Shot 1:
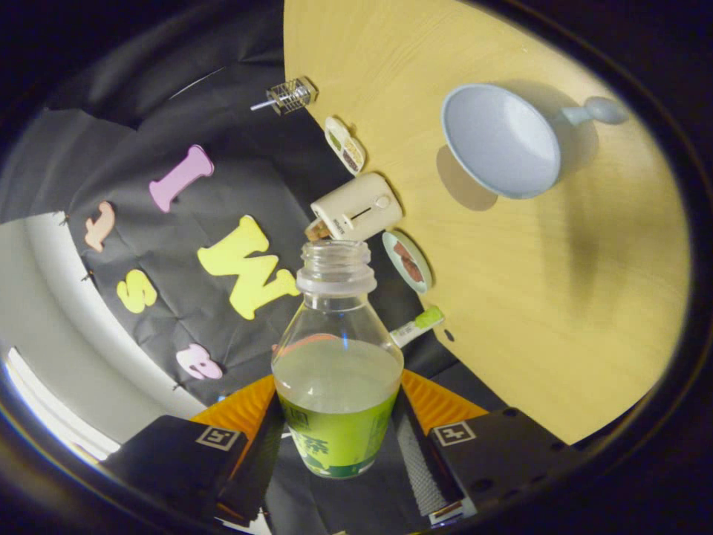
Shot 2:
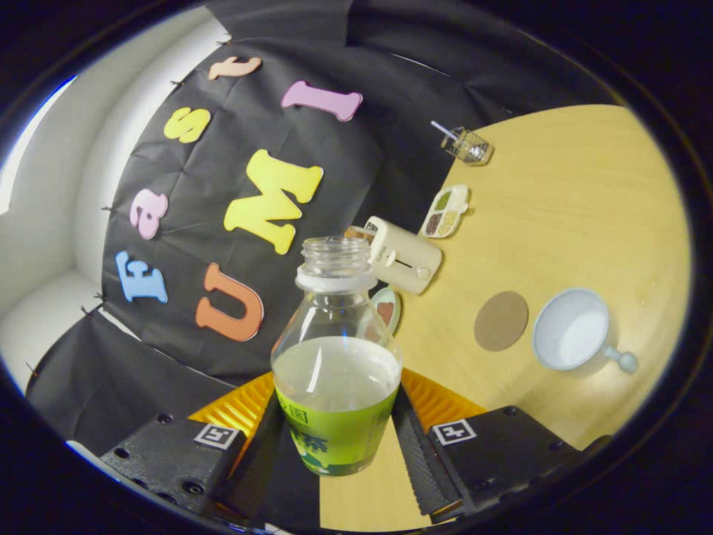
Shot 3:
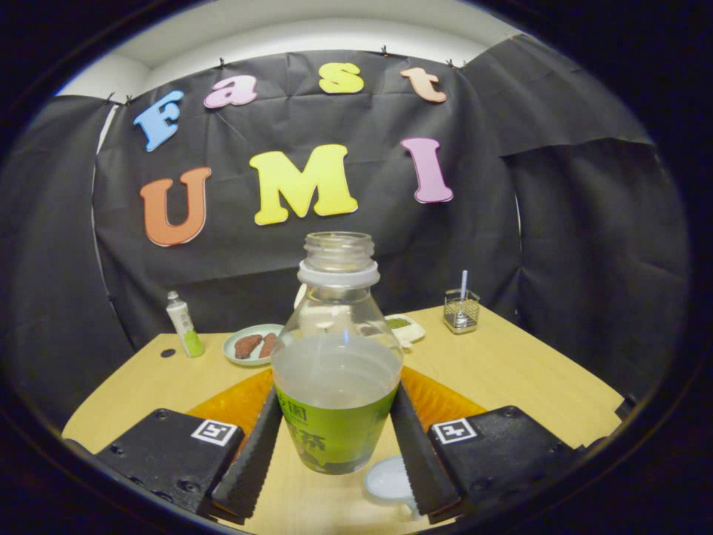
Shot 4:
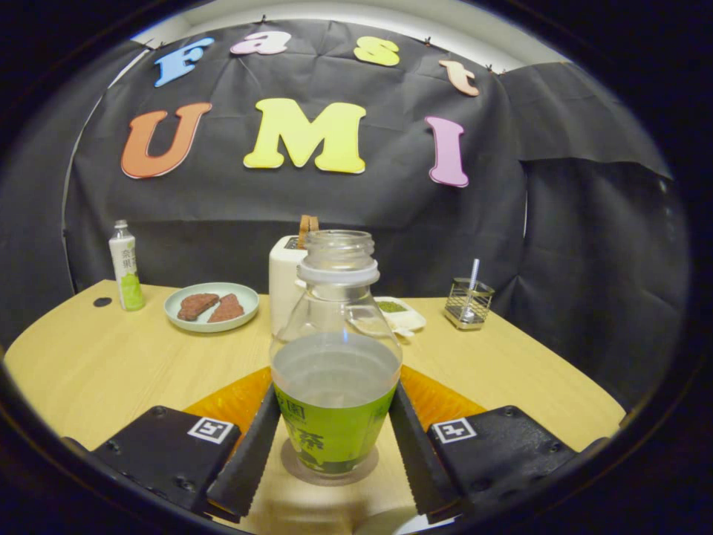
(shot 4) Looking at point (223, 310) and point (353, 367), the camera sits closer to point (353, 367).
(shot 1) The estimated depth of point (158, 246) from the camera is 0.684 m.
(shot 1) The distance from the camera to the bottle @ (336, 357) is 0.087 m.
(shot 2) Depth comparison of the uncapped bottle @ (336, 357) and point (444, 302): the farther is point (444, 302).
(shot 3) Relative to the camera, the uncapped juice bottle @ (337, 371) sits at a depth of 0.083 m.
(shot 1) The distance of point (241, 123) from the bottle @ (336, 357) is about 0.881 m.
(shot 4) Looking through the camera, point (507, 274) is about 0.819 m away.
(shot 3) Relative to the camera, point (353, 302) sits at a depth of 0.092 m.
